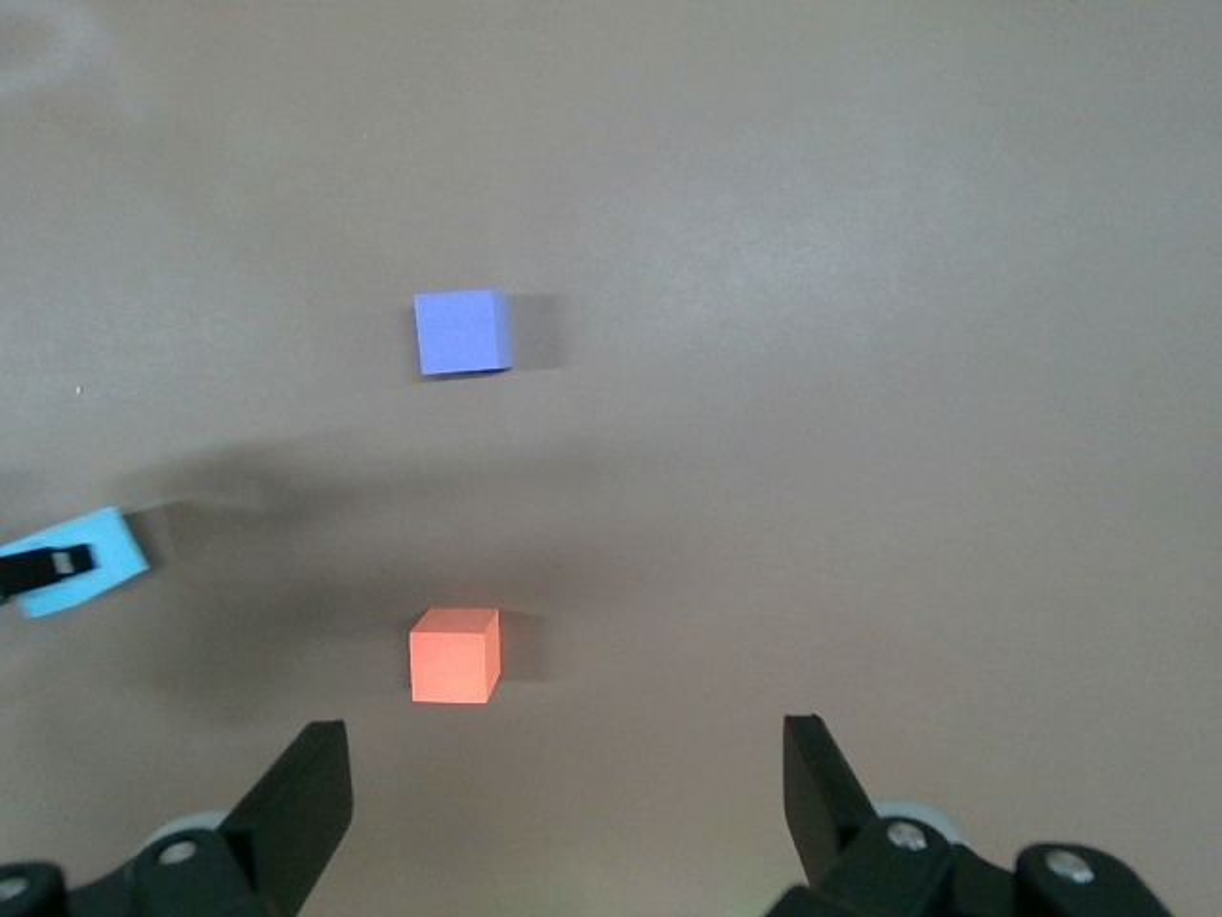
* **required jaw opening for the orange block located at <455, 640>:** 7 cm.
